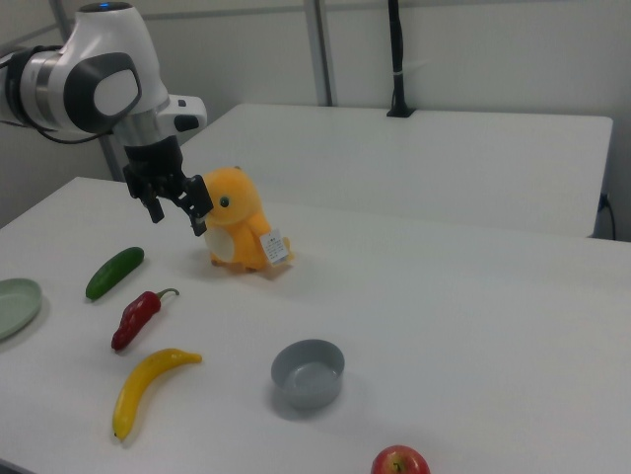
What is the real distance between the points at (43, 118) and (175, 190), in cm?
21.8
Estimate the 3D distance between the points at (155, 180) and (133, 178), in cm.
5.0
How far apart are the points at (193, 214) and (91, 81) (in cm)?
26.6
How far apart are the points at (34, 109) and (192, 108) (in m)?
0.205
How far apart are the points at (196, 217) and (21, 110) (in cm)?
28.2
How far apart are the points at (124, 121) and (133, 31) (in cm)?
12.0
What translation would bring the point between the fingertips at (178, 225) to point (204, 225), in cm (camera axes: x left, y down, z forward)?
-4.7, 0.1, -3.3
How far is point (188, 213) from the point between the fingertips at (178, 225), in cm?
6.6
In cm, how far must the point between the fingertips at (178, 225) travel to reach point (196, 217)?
6.7
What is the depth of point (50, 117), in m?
0.714
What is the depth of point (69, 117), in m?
0.700
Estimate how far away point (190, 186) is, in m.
0.863
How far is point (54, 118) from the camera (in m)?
0.712
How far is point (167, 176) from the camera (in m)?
0.878
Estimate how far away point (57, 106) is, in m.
0.696
